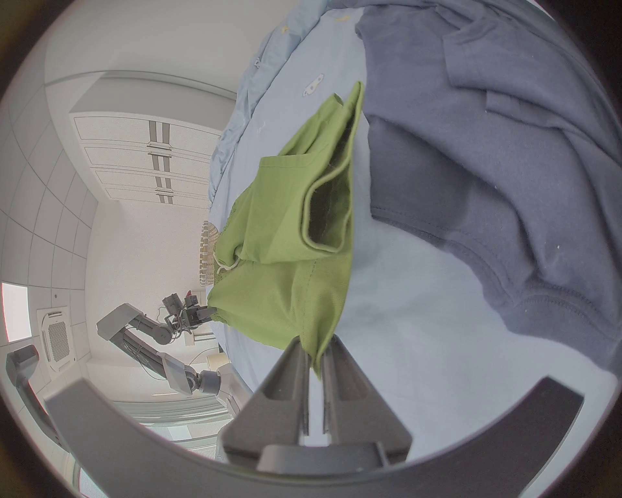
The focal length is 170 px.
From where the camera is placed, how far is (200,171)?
1.49 m

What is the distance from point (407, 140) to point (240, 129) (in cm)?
74.4

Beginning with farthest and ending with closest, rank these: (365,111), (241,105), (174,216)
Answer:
(174,216) > (241,105) > (365,111)

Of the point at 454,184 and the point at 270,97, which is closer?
the point at 454,184

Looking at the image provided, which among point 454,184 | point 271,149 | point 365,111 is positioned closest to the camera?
point 454,184

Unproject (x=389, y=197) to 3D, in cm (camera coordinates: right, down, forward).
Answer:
(5.3, -3.4, 10.3)

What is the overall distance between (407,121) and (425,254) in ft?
0.29

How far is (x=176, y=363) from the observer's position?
1.210 ft

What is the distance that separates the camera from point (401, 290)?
0.340 feet

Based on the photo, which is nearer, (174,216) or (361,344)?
(361,344)

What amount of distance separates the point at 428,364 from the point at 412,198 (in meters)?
0.11

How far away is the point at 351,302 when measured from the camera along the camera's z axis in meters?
0.14

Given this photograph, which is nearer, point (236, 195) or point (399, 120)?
point (399, 120)

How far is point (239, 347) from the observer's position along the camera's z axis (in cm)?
39.4

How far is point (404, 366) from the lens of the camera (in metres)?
0.09

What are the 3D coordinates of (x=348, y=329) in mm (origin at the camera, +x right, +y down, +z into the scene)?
(34, 70, 137)

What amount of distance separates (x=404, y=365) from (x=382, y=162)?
14.6 cm

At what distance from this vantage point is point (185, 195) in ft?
5.95

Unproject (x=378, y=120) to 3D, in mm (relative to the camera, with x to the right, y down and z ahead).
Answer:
(54, -101, 106)

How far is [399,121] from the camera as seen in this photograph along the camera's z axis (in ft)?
0.29

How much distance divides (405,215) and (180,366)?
658 millimetres

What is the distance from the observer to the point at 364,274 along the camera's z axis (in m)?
0.13

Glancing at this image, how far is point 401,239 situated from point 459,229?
0.139ft
